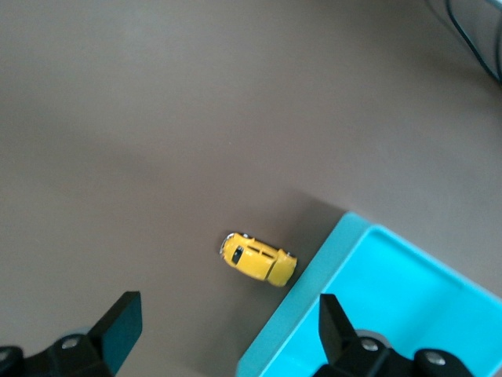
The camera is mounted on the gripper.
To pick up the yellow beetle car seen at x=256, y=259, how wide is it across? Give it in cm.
The real-world width of the yellow beetle car seen at x=256, y=259 is close to 4.7 centimetres.
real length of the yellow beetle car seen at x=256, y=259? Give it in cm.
At full length, the yellow beetle car seen at x=256, y=259 measures close to 10.7 centimetres.
